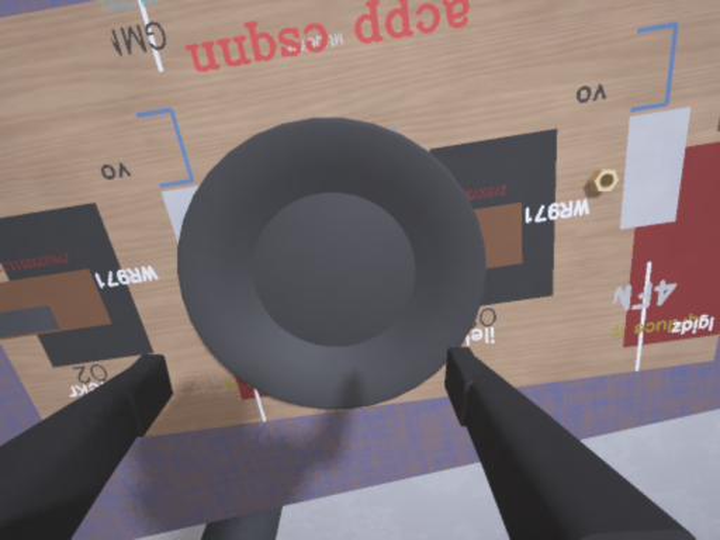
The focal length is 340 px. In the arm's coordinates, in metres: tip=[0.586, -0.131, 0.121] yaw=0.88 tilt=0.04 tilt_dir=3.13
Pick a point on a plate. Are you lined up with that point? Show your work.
Plate: pixel (331, 263)
Spot straight below the gripper: (329, 276)
Gap right in the image: about 0.000 m
Gap up in the image: about 0.009 m
Image right, in the arm's axes = (cos(yaw), sin(yaw)) = (cos(0.88), sin(0.88)) = (0.637, 0.771)
Image up, in the arm's axes = (-sin(yaw), cos(yaw)) = (-0.771, 0.637)
Move = gap right * image right + gap up * image up = 0.000 * (0.637, 0.771) + 0.009 * (-0.771, 0.637) = (-0.007, 0.006) m
Goal = tip + move = (0.586, -0.131) + (-0.007, 0.006) = (0.579, -0.125) m
Distance to move = sqrt((-0.007)^2 + 0.006^2) = 0.009 m
Lined up (within 0.02 m)? 0.009 < 0.02, so yes
